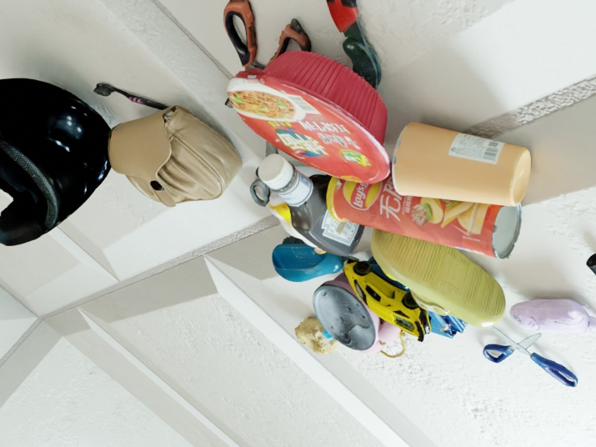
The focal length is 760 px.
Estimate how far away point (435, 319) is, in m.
1.03
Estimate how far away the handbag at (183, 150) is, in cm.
109.2
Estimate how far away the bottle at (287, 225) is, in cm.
103.4
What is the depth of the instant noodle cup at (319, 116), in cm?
81.3
